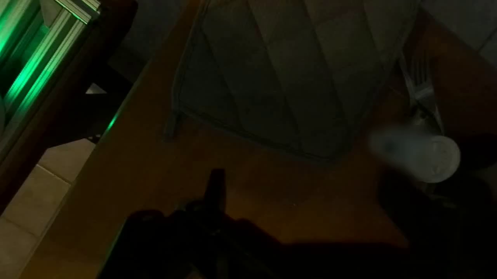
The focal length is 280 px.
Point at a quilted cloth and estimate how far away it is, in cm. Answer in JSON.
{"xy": [283, 77], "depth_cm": 31.2}
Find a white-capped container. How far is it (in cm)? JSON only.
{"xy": [442, 159], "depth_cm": 28.1}
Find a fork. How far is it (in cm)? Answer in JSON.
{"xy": [423, 87], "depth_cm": 31.4}
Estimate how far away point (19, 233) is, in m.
1.380
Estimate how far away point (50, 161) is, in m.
1.305
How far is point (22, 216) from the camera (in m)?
1.361
